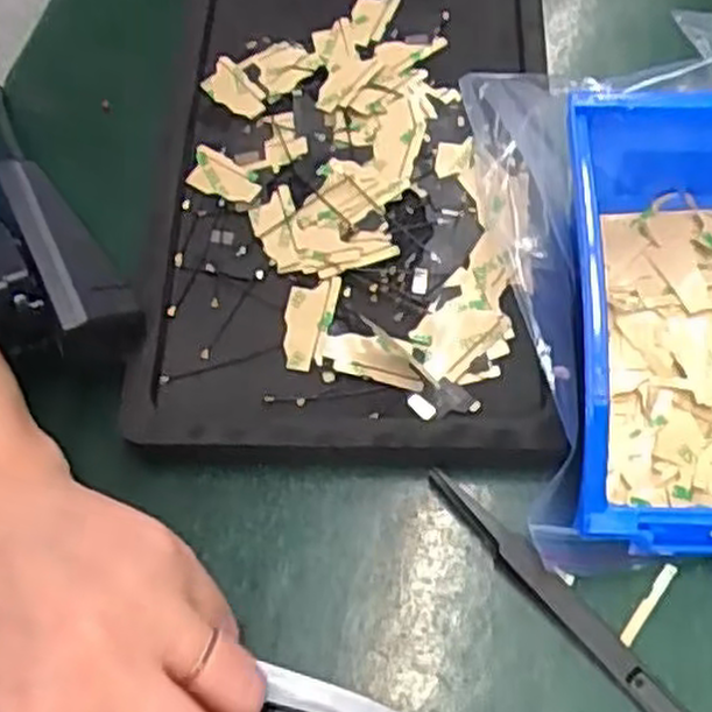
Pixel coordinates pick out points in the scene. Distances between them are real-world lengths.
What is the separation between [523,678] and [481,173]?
7.36 inches

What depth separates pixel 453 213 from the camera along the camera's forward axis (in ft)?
1.146

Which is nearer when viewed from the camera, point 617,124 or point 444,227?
point 617,124

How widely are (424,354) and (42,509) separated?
138mm

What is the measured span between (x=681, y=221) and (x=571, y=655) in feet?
0.545

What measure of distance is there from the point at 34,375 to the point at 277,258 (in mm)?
99

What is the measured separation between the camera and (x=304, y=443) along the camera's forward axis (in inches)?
11.90

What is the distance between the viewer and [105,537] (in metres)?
0.255

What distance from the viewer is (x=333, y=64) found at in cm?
39.4

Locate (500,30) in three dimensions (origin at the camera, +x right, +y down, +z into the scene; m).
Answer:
(0.069, -0.154, 0.413)

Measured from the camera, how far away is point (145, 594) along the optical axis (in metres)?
0.247

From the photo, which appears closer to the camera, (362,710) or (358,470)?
(362,710)

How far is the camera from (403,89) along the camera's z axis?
1.252 ft

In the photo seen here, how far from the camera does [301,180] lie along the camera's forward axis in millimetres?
361

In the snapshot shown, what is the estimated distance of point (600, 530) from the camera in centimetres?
26.9

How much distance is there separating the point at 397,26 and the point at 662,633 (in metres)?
0.283

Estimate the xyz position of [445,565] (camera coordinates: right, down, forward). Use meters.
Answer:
(0.030, 0.070, 0.301)

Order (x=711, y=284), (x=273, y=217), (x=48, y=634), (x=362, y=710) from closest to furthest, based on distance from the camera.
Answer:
(x=48, y=634) < (x=362, y=710) < (x=711, y=284) < (x=273, y=217)

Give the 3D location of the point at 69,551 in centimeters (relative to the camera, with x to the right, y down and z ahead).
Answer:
(-7.8, 5.3, 24.9)

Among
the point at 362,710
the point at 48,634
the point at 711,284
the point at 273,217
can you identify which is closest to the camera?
the point at 48,634

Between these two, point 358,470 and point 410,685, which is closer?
point 410,685

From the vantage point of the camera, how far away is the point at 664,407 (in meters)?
0.302

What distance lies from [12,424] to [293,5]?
25.8cm
